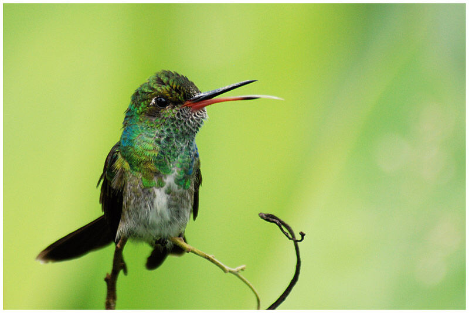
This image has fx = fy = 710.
Question: How far away does the hummingbird sit from the point where this was shot?
Options: 19.1 cm | 197.6 cm | 90.6 cm | 41.6 cm
Answer: 19.1 cm

Question: Straight-line distance, pixel (119, 9) to the hummingbird at (150, 170)?
Options: 5.1 cm | 3.3 cm
Answer: 5.1 cm

Question: Report the depth value at pixel (91, 198).
Options: 5.0 cm | 10.0 cm | 40.3 cm | 20.1 cm
Answer: 20.1 cm

Question: Depth to pixel (351, 21), please.
Options: 81.3 cm | 42.2 cm | 21.9 cm | 11.4 cm
Answer: 21.9 cm

Question: How far is pixel (119, 9) from where the picture was taken?
Options: 10.3 cm | 20.8 cm
Answer: 20.8 cm

Question: What is the depth value of pixel (47, 135)?
Options: 6.4 cm | 3.6 cm | 11.3 cm | 20.0 cm
Answer: 20.0 cm

